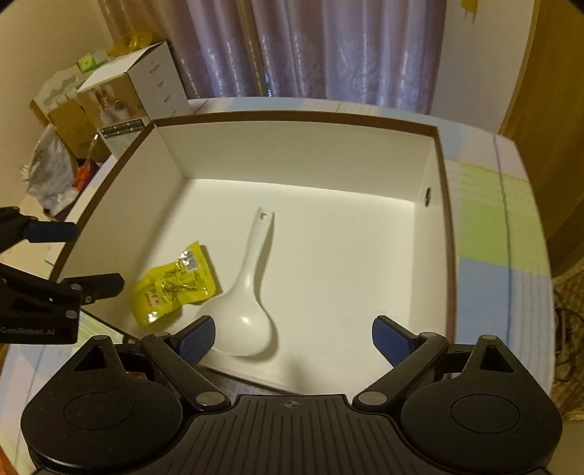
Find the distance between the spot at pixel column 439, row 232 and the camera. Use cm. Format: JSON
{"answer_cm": 19.7}
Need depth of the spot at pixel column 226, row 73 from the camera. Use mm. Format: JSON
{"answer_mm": 1275}
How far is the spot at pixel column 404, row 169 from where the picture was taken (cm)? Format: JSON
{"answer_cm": 28.5}
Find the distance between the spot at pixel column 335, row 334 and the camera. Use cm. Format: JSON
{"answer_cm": 25.4}
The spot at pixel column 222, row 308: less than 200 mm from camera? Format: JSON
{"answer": false}
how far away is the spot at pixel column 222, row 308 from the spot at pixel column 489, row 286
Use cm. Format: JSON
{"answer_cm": 29.8}
